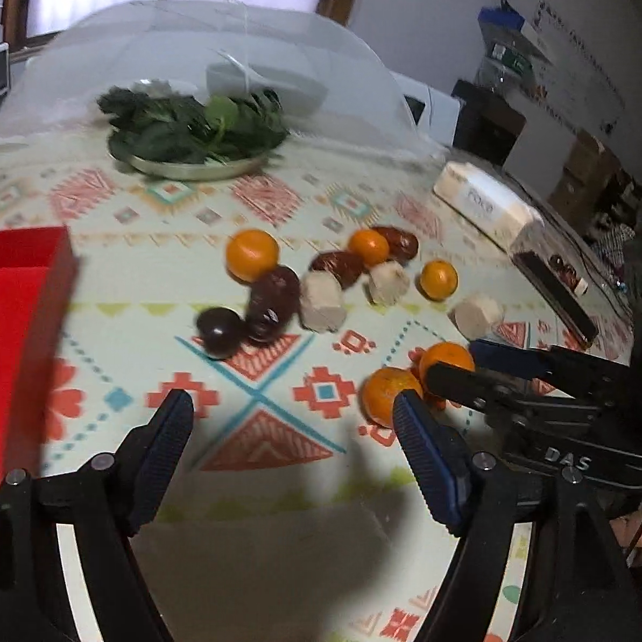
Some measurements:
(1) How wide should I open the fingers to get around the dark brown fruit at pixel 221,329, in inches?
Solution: Around 1 inch
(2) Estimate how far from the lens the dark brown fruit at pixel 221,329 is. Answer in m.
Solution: Around 0.17 metres
